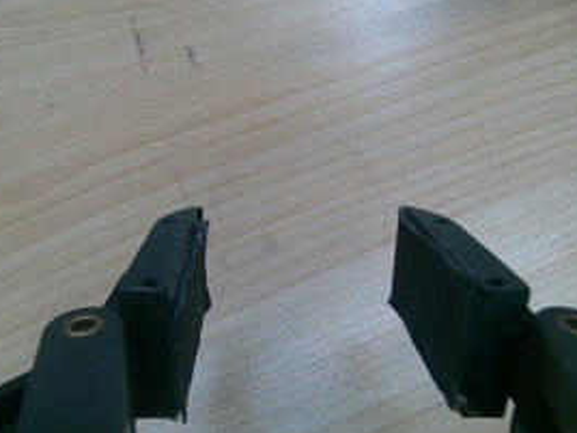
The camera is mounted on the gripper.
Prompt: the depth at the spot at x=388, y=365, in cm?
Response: 13.5

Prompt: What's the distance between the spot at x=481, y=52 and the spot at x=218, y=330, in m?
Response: 0.158

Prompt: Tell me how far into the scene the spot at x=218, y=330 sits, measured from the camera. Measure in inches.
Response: 5.5

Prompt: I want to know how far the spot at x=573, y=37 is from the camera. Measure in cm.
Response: 20.7

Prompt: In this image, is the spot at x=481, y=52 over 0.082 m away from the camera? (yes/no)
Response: Yes

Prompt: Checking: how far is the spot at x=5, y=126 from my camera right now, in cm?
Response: 18.5

